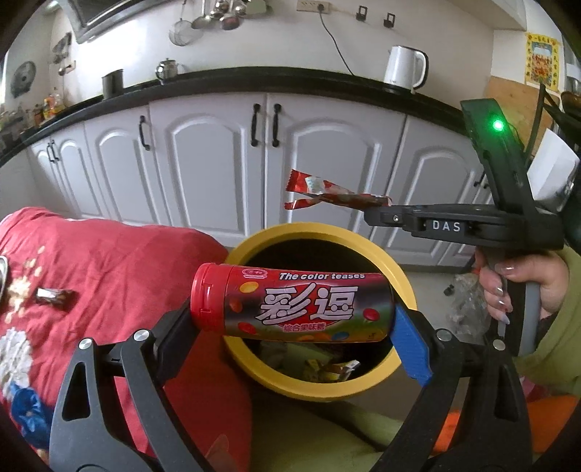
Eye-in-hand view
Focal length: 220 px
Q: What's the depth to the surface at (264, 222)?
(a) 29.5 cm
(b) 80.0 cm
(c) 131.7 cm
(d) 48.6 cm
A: b
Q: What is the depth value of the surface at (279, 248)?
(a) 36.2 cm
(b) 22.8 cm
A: a
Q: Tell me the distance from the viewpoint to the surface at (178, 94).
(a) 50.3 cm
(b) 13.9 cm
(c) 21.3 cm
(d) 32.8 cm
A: a
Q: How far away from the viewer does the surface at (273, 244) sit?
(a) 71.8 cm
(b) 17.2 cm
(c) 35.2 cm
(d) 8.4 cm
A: c
